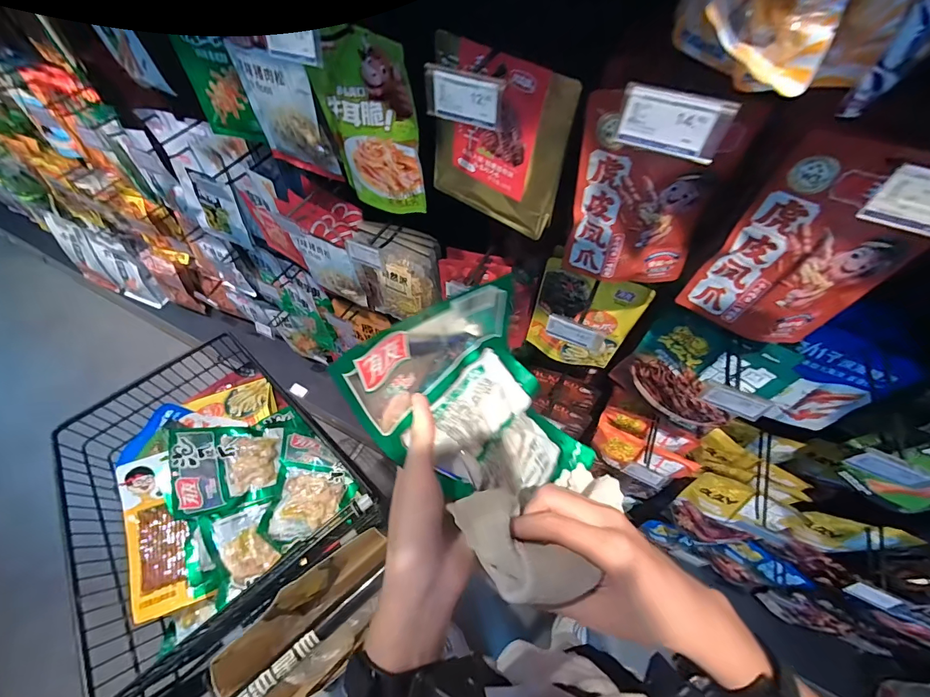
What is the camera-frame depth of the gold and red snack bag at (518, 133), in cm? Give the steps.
Opposite edges: (438, 31), (537, 239)
Physical size across the view ≈ 29.9 cm
Size in the image = √((537 − 438)² + (239 − 31)²) = 230 px
Focal length ≈ 400 px
Depth = focal length × physical size ÷ size in the image = 400 × 29.9 ÷ 230 = 52.0 cm
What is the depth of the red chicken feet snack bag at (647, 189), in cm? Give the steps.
Opposite edges: (624, 90), (596, 278)
Physical size across the view ≈ 22.9 cm
Size in the image = √((624 − 596)² + (278 − 90)²) = 190 px
Depth = focal length × physical size ÷ size in the image = 400 × 22.9 ÷ 190 = 48.2 cm
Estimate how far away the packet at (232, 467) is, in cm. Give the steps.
Opposite edges: (169, 468), (280, 468)
Physical size across the view ≈ 20.6 cm
Size in the image = 280 − 169 = 111 px
Depth = focal length × physical size ÷ size in the image = 400 × 20.6 ÷ 111 = 74.2 cm
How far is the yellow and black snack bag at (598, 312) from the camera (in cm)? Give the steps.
Opposite edges: (545, 266), (652, 300)
Physical size across the view ≈ 21.2 cm
Size in the image = √((652 − 545)² + (300 − 266)²) = 112 px
Depth = focal length × physical size ÷ size in the image = 400 × 21.2 ÷ 112 = 75.7 cm
